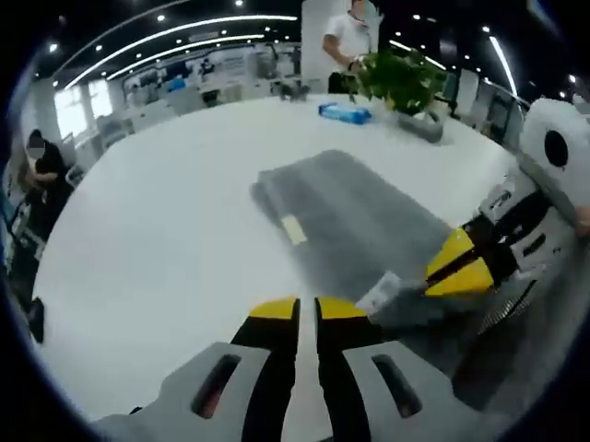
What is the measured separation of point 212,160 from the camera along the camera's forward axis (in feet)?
1.21

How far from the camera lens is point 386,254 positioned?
0.672 ft

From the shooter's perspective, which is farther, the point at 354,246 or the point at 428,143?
the point at 428,143

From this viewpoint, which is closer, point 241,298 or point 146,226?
point 241,298

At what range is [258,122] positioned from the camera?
56.5 cm

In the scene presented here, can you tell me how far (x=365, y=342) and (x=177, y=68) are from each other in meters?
5.73

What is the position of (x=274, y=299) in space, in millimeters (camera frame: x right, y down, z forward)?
(-26, 78, 166)

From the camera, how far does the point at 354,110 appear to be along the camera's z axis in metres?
0.59

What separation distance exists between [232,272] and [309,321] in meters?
0.09

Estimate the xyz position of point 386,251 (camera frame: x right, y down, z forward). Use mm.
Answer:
(96, 42, 207)

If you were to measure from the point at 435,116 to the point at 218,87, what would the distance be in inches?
112.37

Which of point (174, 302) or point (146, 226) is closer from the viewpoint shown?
point (174, 302)

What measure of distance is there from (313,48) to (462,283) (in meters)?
4.16

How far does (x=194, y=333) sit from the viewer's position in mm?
132

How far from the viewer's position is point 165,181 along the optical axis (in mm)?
312

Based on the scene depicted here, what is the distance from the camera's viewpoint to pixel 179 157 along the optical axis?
38.9cm

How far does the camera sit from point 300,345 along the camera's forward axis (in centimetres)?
13.4

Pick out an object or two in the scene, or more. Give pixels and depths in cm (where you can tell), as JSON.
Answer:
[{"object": "blue packet", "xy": [345, 112], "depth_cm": 57.4}, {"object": "person", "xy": [348, 35]}, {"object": "grey folded towel", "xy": [355, 214], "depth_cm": 25.3}, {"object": "round white table", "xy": [166, 239], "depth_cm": 21.0}, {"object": "white label", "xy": [380, 293]}, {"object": "potted plant", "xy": [398, 85], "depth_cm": 48.9}]
